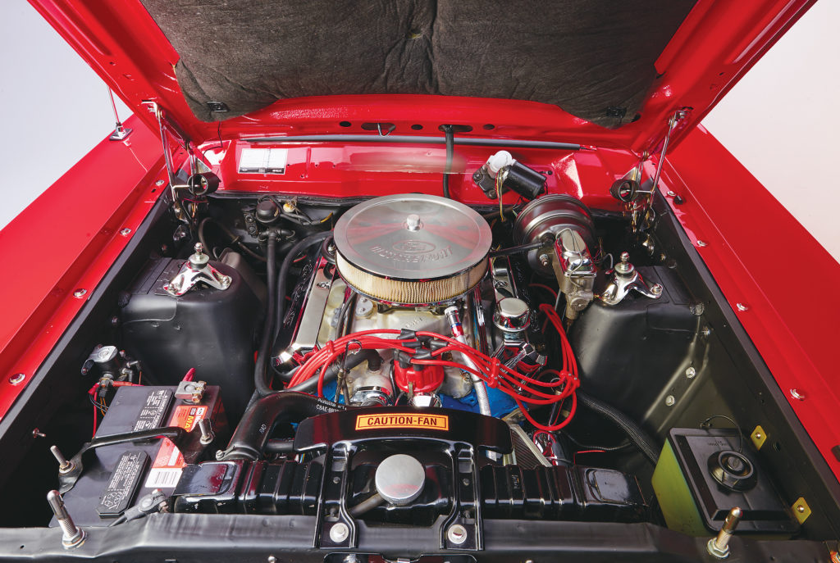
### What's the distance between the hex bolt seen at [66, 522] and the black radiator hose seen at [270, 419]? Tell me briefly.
Roughly 334 mm.

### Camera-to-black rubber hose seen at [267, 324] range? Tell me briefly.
Roughly 1296 mm.

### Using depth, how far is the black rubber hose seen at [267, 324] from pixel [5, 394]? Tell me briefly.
Around 490 mm, point to point.

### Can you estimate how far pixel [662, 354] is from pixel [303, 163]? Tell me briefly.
My estimate is 931 mm.

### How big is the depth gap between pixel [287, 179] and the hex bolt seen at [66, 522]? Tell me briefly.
695 mm, approximately.

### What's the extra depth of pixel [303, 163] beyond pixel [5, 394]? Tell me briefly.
Depth difference is 510 mm.

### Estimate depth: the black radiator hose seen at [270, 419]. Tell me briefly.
It's roughly 1012 mm from the lens.

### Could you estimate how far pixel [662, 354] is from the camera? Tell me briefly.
I'd say 1198 mm.

